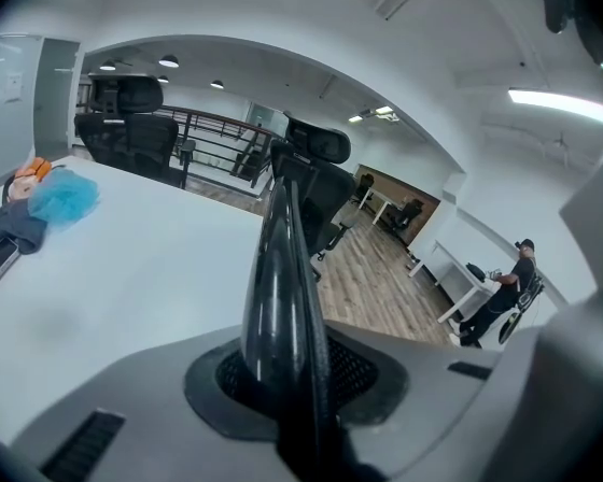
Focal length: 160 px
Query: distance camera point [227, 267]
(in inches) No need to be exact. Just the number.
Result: 10
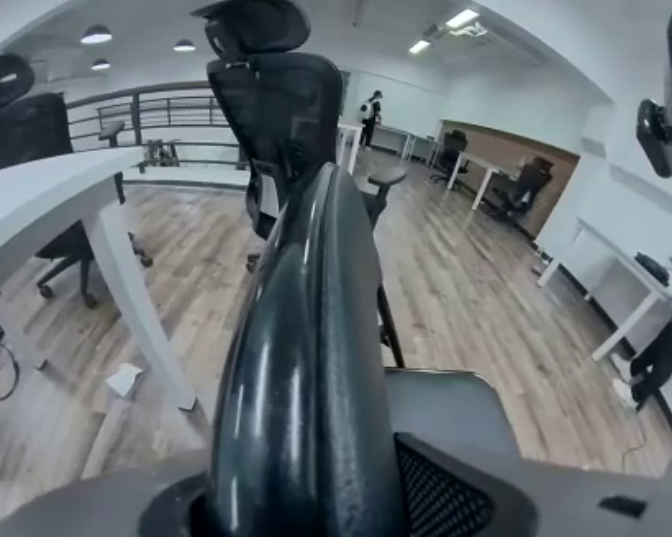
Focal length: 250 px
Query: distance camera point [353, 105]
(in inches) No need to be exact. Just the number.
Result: 225
